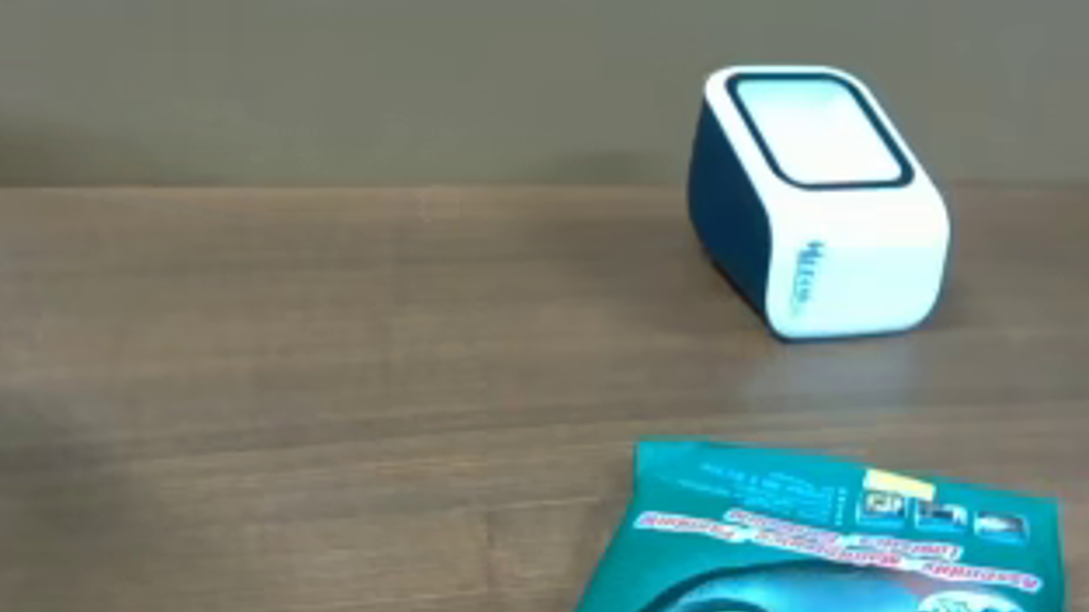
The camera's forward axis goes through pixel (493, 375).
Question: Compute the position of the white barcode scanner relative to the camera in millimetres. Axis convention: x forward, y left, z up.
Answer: 479, -136, 73

